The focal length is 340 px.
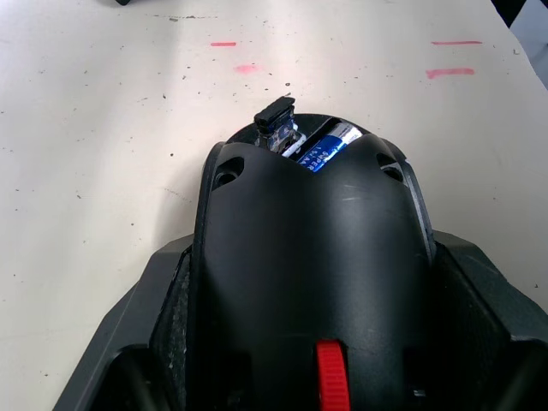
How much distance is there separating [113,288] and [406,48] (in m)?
0.151

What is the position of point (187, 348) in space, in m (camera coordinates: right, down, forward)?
(-0.018, 0.029, 0.069)

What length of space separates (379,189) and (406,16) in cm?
12.3

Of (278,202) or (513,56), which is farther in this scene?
(513,56)

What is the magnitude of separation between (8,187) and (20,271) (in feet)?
0.110

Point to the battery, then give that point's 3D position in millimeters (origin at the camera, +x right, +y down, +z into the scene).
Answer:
(328, 145), at (15, -17, 93)

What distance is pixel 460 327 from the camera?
0.220 feet

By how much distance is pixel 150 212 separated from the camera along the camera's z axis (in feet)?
0.354

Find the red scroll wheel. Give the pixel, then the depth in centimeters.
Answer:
(330, 384), 5.9 centimeters

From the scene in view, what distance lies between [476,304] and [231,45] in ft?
0.453

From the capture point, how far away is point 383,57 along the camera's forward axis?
146 millimetres

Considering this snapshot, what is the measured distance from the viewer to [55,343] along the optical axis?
0.291ft

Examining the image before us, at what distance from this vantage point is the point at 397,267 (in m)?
0.075

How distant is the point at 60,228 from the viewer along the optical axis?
4.16 inches

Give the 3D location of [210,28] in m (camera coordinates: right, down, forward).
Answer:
(-0.030, -0.083, 0.156)

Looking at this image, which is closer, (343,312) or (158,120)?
(343,312)

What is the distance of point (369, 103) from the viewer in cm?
13.3

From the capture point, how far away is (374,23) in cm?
15.7

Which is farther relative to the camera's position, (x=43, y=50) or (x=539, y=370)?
(x=43, y=50)
